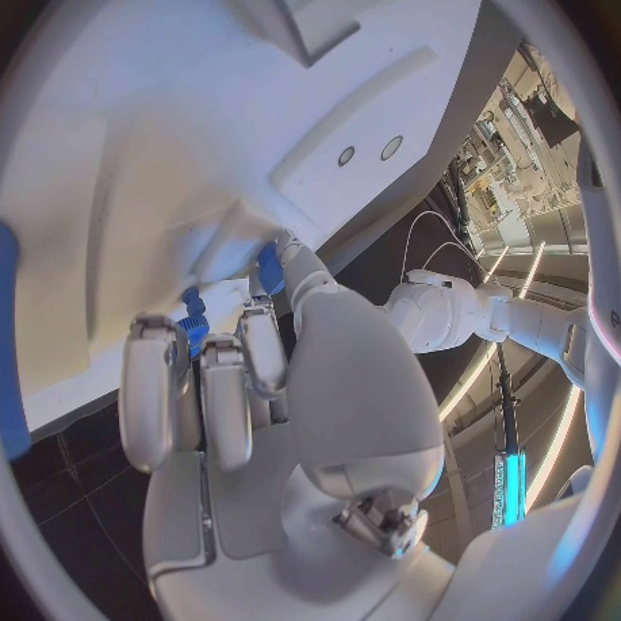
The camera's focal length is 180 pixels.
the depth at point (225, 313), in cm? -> 20.0
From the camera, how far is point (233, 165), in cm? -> 6.2
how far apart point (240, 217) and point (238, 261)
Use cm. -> 3.5
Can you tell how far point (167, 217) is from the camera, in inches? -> 2.2
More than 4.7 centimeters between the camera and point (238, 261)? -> Yes
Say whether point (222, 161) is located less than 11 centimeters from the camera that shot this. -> Yes
